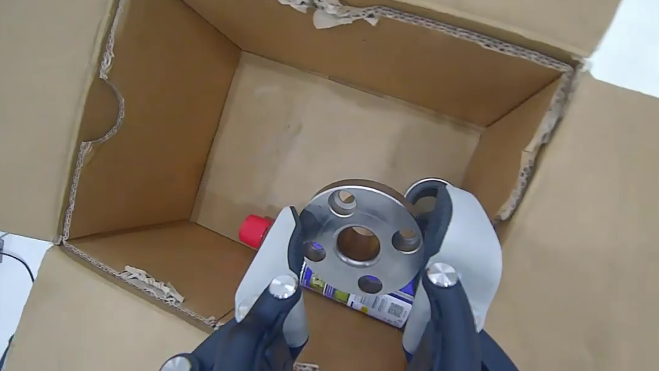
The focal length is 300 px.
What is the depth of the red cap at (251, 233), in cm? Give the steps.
Physical size ≈ 3.2 cm
Edge pixels: (245, 244), (260, 217)
Size in the image = √((260 − 245)² + (244 − 217)²) = 31 px
Distance from the camera = focal length × physical size ÷ size in the image = 300 × 3.2 ÷ 31 = 31.0 cm
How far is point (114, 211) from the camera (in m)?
0.27
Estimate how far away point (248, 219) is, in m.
0.31
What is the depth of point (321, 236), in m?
0.15
